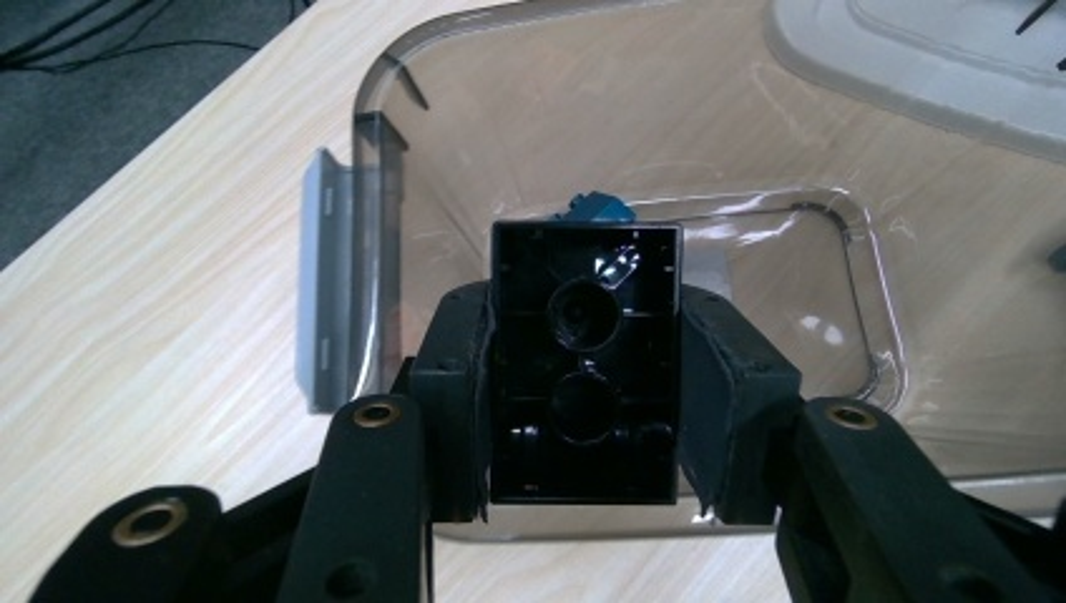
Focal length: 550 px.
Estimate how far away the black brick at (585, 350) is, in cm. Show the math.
Real size ≈ 4.9 cm
Endpoints: (585, 222), (585, 501)
Apparent size = 501 − 222 = 279 px
Distance from the camera = focal length × real size / apparent size = 550 × 4.9 / 279 = 9.7 cm
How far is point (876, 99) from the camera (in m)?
0.29
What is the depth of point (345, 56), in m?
0.34
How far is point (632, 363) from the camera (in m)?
0.10
